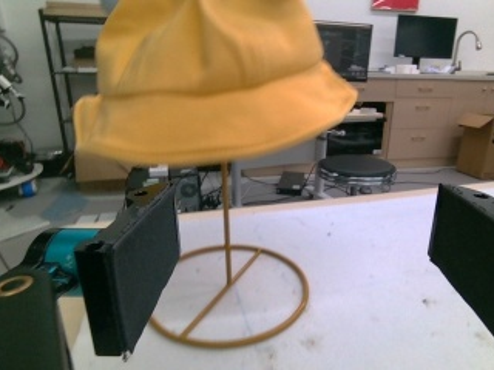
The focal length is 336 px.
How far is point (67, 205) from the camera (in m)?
2.172
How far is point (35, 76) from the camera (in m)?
2.736
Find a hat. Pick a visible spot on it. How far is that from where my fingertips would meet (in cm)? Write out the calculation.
Where the fingertips would meet: at (302, 204), depth ≈ 11.2 cm
Hat: at (214, 79), depth ≈ 20.3 cm
Ahead = object depth − fingertip depth = 20.3 − 11.2 = 9.1 cm
Right of the fingertips ≈ -4.4 cm
Down from the fingertips ≈ -7.0 cm
Total distance = √(ahead² + right² + down²) = √(9.1² + (-4.4)² + (-7.0)²) = 12.3 cm
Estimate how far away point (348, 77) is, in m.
2.017
